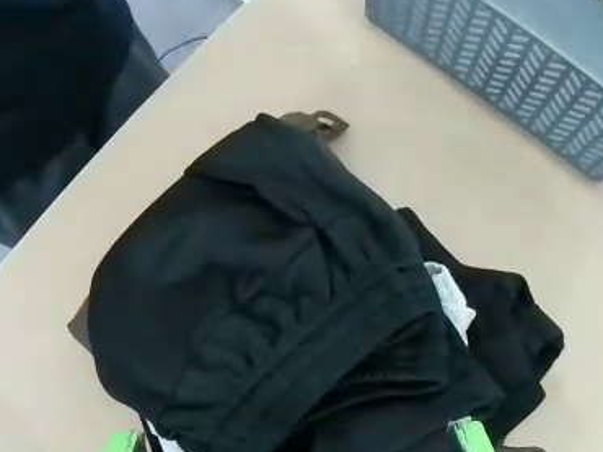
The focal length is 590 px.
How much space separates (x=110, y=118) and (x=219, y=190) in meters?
0.372

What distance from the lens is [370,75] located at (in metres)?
0.521

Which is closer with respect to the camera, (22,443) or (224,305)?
(224,305)

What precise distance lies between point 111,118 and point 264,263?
426 millimetres

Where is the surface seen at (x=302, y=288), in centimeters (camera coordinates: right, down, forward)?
(0.0, 3.2, 30.6)

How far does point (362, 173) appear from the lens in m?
0.495

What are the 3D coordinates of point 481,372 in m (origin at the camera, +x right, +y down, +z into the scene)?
(0.099, 0.079, 0.304)

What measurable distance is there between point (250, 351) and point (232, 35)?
13.60 inches

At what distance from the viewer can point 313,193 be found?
1.081 ft

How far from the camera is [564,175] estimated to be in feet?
1.615

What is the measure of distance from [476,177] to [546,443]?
0.232m

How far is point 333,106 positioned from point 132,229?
0.233 meters

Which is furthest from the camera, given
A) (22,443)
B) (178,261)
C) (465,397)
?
(22,443)

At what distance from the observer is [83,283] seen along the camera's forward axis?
0.472 meters

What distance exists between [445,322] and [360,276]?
5.5 centimetres

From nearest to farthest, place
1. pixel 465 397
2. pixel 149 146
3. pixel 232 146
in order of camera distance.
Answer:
pixel 465 397 → pixel 232 146 → pixel 149 146

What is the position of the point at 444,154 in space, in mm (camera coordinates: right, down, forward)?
(124, -63, 499)

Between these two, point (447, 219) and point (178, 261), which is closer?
point (178, 261)

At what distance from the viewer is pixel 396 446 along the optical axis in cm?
28.6

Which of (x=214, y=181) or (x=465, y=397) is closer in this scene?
(x=465, y=397)

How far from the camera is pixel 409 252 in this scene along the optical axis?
0.302 meters

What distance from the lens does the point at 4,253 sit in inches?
55.03

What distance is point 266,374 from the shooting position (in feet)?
0.958
